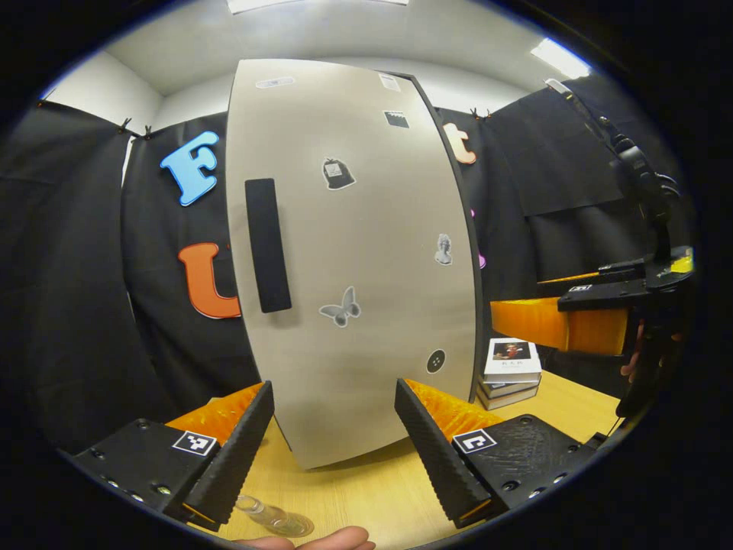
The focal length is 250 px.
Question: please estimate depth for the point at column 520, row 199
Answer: The point at column 520, row 199 has a depth from the camera of 0.928 m.

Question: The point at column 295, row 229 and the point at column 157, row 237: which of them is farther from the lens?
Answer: Comparing the point at column 295, row 229 with the point at column 157, row 237, the object at greater depth is the point at column 157, row 237.

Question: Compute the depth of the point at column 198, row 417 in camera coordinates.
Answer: The camera is separated from the point at column 198, row 417 by 0.076 m.

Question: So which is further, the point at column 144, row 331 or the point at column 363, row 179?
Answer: Of the point at column 144, row 331 and the point at column 363, row 179, the camera is farther from the point at column 144, row 331.

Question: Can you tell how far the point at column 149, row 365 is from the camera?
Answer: From where the picture was taken, the point at column 149, row 365 is about 0.567 m away.

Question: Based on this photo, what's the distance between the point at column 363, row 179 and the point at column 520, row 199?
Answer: Measured in 3D, the distance from the point at column 363, row 179 to the point at column 520, row 199 is 1.005 m.

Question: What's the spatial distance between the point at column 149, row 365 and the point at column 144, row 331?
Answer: The vector from the point at column 149, row 365 to the point at column 144, row 331 has a length of 0.148 m.

